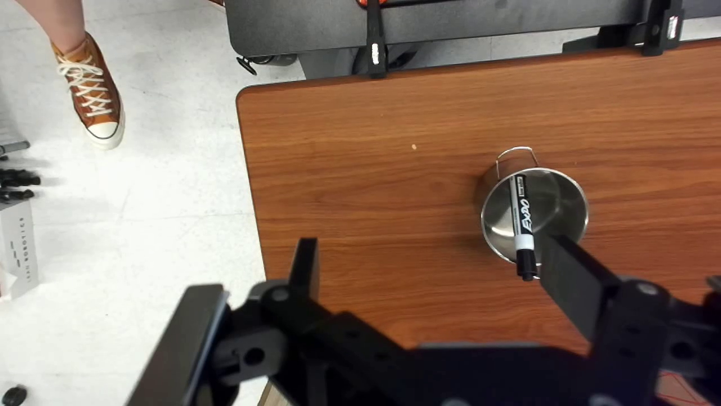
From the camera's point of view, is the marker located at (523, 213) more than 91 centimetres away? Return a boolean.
False
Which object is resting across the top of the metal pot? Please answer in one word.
Marker
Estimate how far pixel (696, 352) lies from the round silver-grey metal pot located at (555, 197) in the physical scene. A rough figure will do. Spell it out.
Thirty-eight centimetres
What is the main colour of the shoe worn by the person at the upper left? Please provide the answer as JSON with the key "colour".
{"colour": "brown"}
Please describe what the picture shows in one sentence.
The picture shows a wooden table seen from above with a metal pot and a black marker on it, black gripper parts in the foreground, and a person's foot in a shoe on the pale floor to the left.
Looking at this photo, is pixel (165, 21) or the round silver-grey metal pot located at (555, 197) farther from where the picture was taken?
Pixel (165, 21)
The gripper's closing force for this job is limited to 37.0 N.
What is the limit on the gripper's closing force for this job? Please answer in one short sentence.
The gripper's closing force is limited to 37.0 N.
